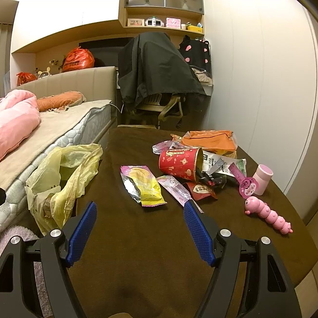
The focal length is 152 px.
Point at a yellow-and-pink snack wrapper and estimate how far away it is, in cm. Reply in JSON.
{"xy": [142, 184], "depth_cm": 26.5}
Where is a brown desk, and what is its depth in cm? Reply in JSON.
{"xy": [152, 244], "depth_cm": 19.3}
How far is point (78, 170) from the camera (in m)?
0.315
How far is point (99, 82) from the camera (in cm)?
119.6
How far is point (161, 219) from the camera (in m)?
0.234
